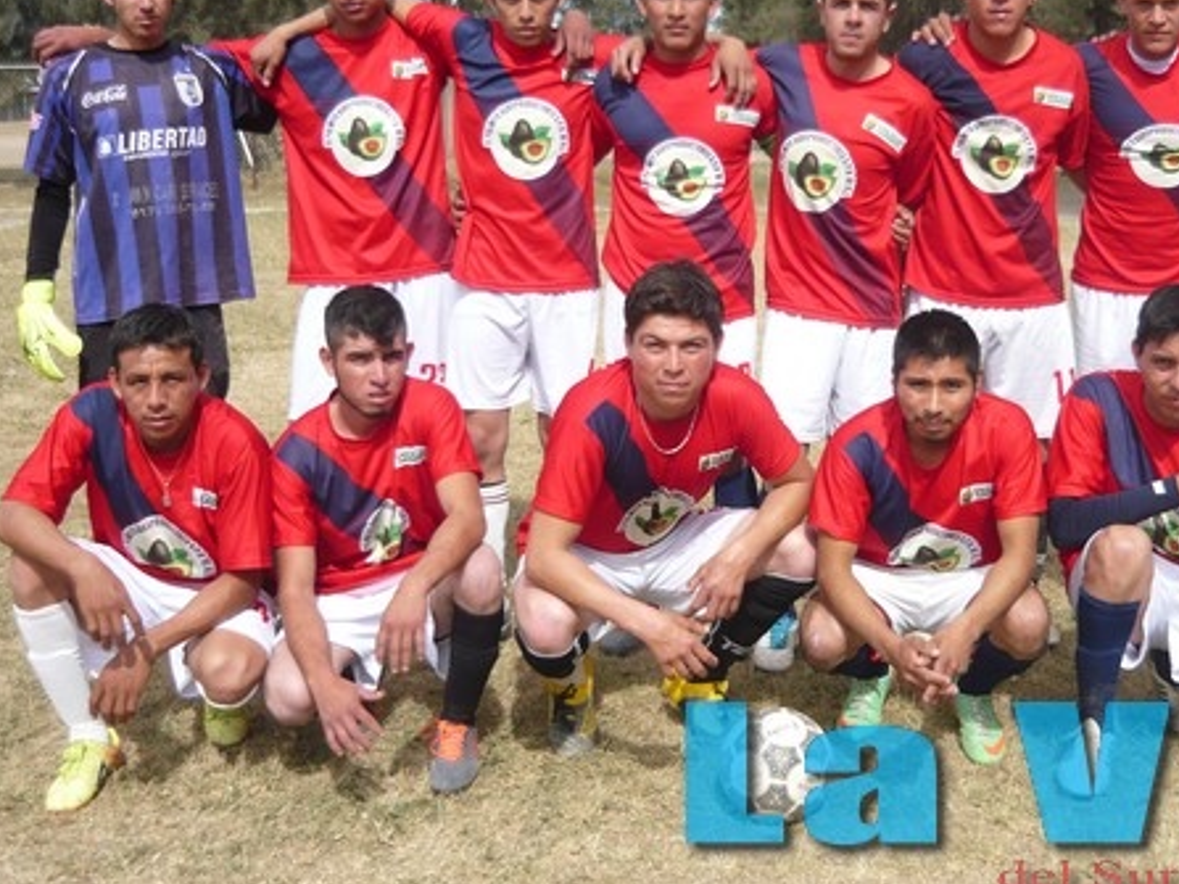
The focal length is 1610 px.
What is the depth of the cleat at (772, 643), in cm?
407.9
